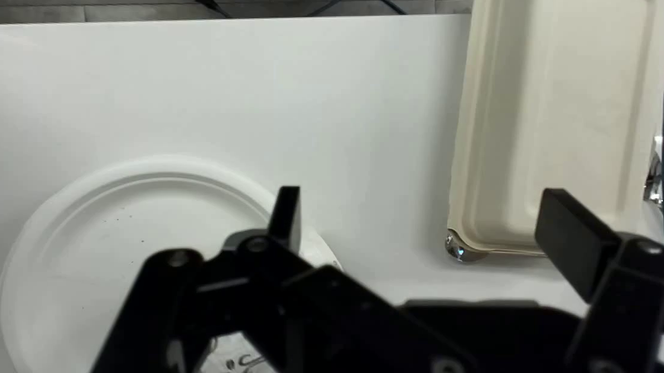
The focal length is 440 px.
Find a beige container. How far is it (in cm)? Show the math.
Location: (578, 97)
Opposite edges: (462, 92), (661, 118)
Size in the image = √((661 − 462)² + (118 − 92)²) = 201 px
True size ≈ 14.1 cm
Distance from the camera = focal length × true size / size in the image = 440 × 14.1 / 201 = 30.9 cm
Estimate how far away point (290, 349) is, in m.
0.10
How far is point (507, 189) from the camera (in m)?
0.30
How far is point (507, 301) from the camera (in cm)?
38.9
